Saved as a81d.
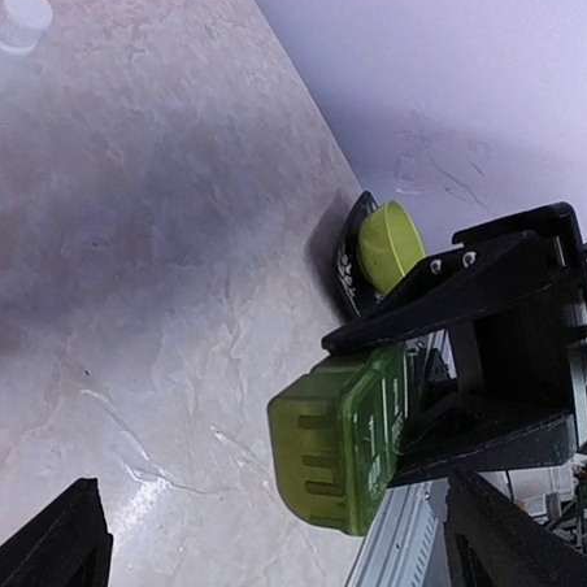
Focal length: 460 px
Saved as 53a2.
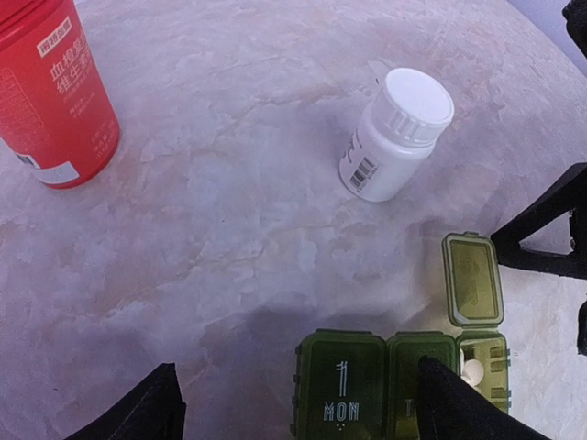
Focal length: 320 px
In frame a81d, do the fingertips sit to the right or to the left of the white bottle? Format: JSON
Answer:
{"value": "right"}
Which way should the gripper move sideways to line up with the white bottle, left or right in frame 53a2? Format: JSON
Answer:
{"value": "right"}
